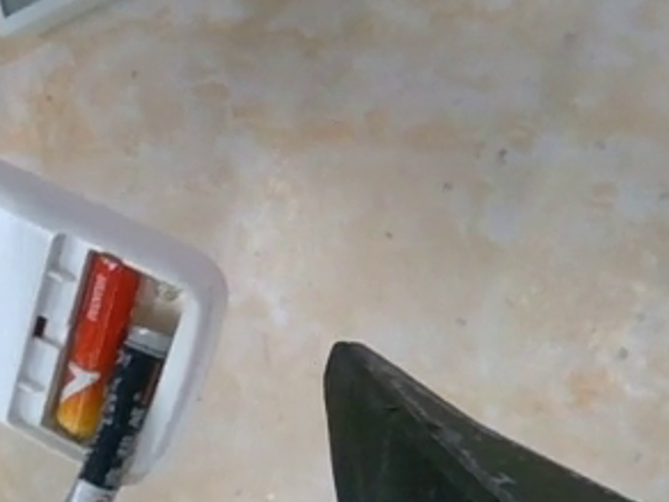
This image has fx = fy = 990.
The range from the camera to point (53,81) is 39.2 cm.
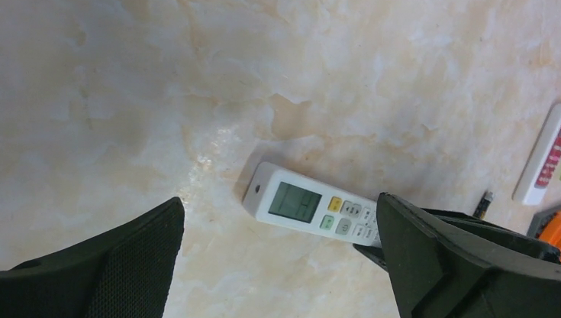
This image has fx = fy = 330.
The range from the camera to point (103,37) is 15.0 cm.
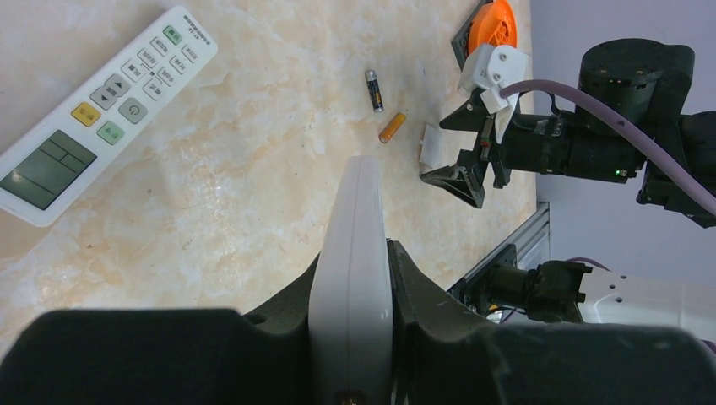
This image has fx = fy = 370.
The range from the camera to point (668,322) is 42.4 cm.
